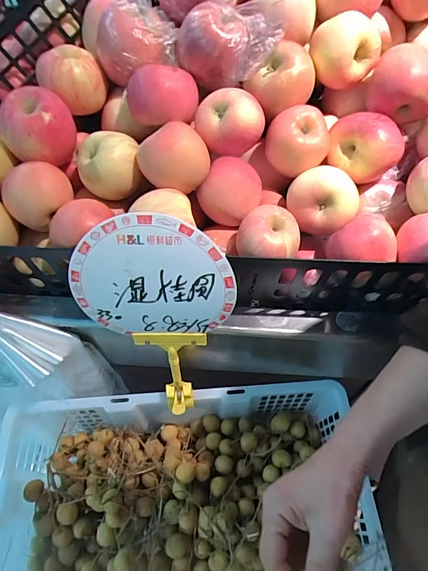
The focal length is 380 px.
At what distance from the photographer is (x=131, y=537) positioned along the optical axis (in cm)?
50.9

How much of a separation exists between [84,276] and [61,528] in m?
0.37

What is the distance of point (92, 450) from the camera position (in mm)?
550

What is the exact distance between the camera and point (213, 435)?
0.57m

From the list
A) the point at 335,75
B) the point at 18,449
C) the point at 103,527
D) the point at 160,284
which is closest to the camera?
the point at 160,284

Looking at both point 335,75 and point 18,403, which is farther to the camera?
point 18,403

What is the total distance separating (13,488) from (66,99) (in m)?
0.51

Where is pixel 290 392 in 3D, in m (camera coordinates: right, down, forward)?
(0.113, 0.158, 0.563)

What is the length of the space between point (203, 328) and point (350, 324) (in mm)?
179

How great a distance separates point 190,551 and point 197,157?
50.0 cm

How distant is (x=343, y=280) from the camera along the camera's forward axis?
1.351 feet

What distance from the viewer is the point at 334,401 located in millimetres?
560

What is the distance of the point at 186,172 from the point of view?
401mm

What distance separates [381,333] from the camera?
459mm

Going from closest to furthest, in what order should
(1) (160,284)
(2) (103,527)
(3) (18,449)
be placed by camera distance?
(1) (160,284)
(2) (103,527)
(3) (18,449)

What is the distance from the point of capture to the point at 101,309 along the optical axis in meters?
0.41

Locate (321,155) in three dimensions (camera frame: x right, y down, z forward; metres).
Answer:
(0.118, -0.144, 0.421)

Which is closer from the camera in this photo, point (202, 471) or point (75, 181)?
point (75, 181)

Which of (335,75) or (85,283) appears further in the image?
(335,75)

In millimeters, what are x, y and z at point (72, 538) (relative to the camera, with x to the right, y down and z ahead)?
(-190, 341, 514)

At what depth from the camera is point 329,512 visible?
30.3 centimetres

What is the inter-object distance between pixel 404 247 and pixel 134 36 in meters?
0.37

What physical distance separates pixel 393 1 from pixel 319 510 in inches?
22.61
